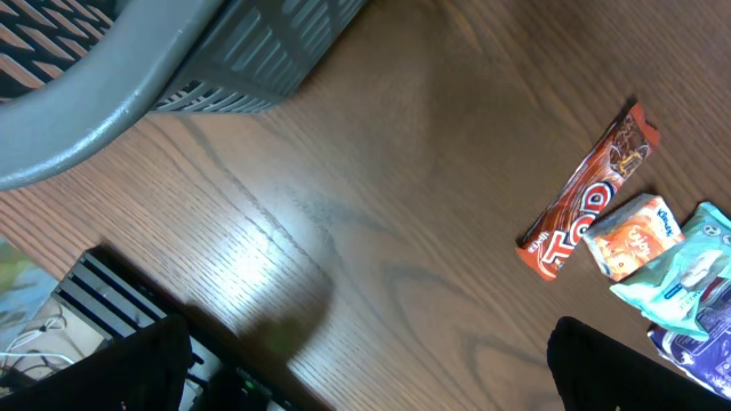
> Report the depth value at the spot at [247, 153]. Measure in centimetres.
35.9 cm
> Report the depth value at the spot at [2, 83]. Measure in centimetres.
18.5 cm
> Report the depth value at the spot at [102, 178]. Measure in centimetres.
36.3 cm
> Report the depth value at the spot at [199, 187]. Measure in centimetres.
36.3 cm
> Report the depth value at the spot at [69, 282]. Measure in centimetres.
35.7 cm
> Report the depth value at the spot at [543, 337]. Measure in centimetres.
38.1 cm
